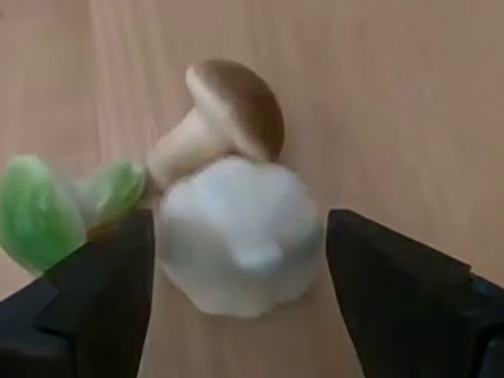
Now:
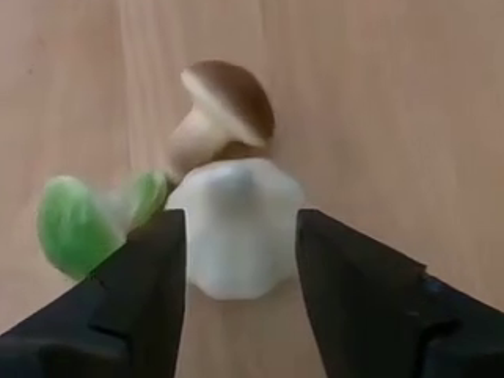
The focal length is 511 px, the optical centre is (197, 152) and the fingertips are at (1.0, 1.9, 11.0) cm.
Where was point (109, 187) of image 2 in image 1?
[76, 172]
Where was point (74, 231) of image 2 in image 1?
[33, 218]
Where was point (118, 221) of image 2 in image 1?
[84, 213]
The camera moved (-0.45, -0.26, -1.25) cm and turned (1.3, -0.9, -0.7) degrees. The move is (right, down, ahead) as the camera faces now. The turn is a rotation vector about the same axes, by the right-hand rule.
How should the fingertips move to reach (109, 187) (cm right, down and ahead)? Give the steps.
In image 1: (76, 172)
Lens distortion: small
Corrected for the turn = (76, 172) rotated by (-1.3, 0.9, 0.7) degrees = (84, 182)
Parallax in x = 84 - 109 = -25 px
Pixels from centre = 84 - 197 = -113 px
Depth = (focal length × move right - pixels from centre × move ahead) / parallax = (511 × (-0.45) - (-113) × (-1.25)) / (-25) = (-229.95 - 141.25) / (-25) = -371.2 / (-25) = 14.8 cm
Right of the camera = (x - centre x) × depth / focal length = (109 - 197) × 14.8 / 511 = -2.5 cm
Down from the camera = (y - centre y) × depth / focal length = (187 - 152) × 14.8 / 511 = 1.0 cm
From the fingertips = (right, down, depth) - fingertips = (-2.5, 1.0, 14.8) - (1.0, 1.9, 11.0) = (-3.5, -0.9, 3.8) cm
Between the fingers? no
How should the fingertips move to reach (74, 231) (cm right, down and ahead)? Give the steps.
In image 1: (33, 218)
Lens distortion: small
Corrected for the turn = (33, 218) rotated by (-1.3, 0.9, 0.7) degrees = (40, 228)
Parallax in x = 40 - 74 = -34 px
Pixels from centre = 40 - 197 = -157 px
Depth = (focal length × move right - pixels from centre × move ahead) / parallax = (511 × (-0.45) - (-157) × (-1.25)) / (-34) = (-229.95 - 196.25) / (-34) = -426.2 / (-34) = 12.5 cm
Right of the camera = (x - centre x) × depth / focal length = (74 - 197) × 12.5 / 511 = -3.0 cm
Down from the camera = (y - centre y) × depth / focal length = (231 - 152) × 12.5 / 511 = 1.9 cm
From the fingertips = (right, down, depth) - fingertips = (-3.0, 1.9, 12.5) - (1.0, 1.9, 11.0) = (-4.0, 0.0, 1.5) cm
Between the fingers? maybe
